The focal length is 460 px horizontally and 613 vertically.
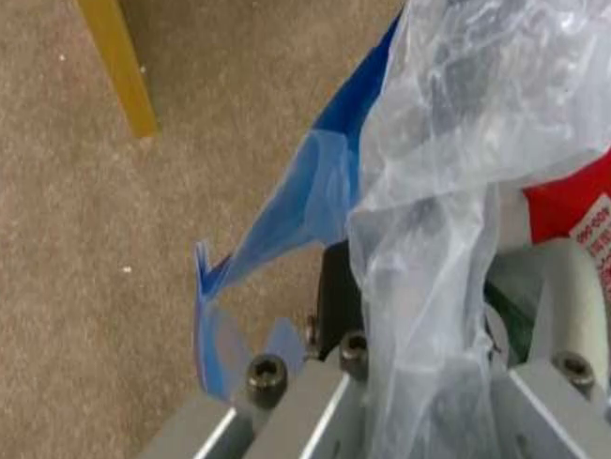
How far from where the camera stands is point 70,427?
42.0cm

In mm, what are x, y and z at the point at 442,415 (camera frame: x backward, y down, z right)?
(-87, 27, 27)

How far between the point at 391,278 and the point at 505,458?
0.114 feet

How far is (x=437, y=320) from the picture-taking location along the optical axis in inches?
3.52

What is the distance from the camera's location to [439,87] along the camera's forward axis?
0.335ft

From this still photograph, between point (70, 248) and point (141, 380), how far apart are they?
12.9cm

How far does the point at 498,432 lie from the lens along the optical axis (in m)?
0.088

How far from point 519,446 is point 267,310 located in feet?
1.300

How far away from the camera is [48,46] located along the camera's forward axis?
557 mm

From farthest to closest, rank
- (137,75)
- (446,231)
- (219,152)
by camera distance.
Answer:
(219,152)
(137,75)
(446,231)

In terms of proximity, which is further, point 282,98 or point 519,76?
point 282,98

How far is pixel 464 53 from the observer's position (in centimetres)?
10.1

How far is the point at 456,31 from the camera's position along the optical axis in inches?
4.06

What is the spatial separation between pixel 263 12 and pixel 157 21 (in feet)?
0.428

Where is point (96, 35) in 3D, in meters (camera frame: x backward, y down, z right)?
(-0.409, -0.125, -0.179)

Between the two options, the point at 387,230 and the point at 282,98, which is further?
the point at 282,98

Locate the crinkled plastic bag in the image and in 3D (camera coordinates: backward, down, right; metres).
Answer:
(465, 131), at (-0.098, -0.016, 0.035)

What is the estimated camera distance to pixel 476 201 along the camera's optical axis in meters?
0.095
